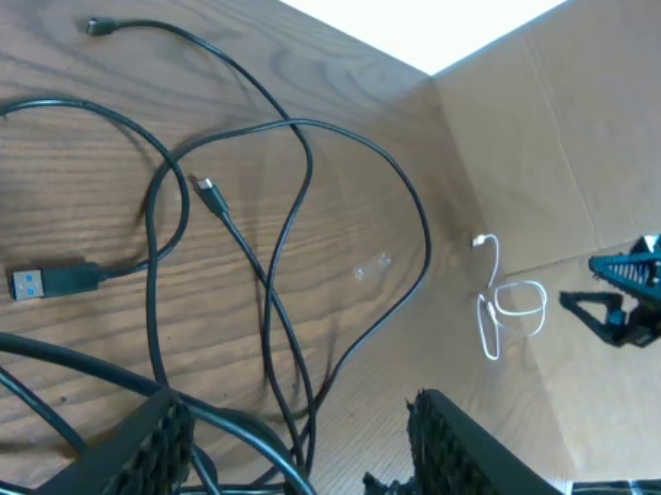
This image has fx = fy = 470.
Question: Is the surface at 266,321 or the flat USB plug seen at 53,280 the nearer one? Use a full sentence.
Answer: Between the flat USB plug seen at 53,280 and the surface at 266,321, the nearer to the camera turns out to be the flat USB plug seen at 53,280.

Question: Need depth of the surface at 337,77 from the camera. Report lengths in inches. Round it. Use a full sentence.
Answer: The camera sees the surface at 337,77 at a depth of 23 in.

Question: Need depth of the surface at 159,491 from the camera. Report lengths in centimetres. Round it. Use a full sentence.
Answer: The camera is separated from the surface at 159,491 by 7 cm.

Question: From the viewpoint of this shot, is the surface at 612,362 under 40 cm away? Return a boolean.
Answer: False

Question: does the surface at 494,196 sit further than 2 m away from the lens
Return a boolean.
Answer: False

